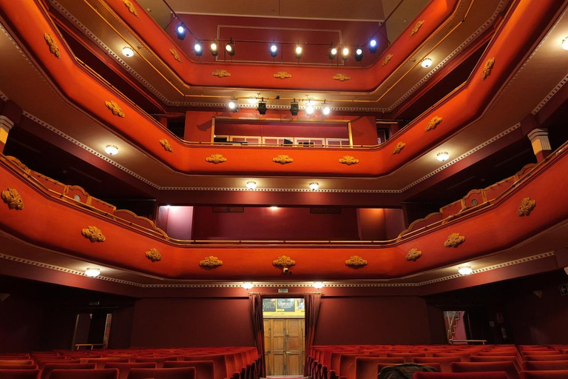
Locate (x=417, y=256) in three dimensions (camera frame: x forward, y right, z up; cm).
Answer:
(913, 325, -163)

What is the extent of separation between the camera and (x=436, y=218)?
31.2 feet

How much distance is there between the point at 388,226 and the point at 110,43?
1034cm

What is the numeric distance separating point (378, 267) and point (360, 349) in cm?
387

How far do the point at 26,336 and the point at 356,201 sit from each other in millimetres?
9363

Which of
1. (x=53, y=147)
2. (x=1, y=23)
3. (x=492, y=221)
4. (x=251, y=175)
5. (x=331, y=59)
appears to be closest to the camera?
(x=1, y=23)

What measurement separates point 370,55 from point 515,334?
10.6 meters

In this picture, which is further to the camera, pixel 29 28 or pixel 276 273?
pixel 276 273

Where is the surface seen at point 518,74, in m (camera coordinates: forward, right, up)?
(6.80, 4.25, 2.08)

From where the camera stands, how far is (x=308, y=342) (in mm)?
9883

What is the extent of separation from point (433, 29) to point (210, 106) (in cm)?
749

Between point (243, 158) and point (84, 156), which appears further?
point (243, 158)

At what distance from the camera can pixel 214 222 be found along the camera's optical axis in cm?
1301

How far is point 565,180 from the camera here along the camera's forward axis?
520 centimetres

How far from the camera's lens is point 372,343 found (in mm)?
10078

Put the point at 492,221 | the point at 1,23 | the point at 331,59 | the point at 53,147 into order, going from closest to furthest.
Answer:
the point at 1,23
the point at 492,221
the point at 53,147
the point at 331,59

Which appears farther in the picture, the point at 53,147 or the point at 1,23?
the point at 53,147

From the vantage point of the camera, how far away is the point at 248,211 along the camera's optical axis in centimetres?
1327

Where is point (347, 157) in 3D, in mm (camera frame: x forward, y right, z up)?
(11539, 1943, 989)

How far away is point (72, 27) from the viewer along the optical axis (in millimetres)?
10219

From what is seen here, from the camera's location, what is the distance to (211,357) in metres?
3.91

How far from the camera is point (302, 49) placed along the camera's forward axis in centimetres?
1455

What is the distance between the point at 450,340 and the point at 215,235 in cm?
809
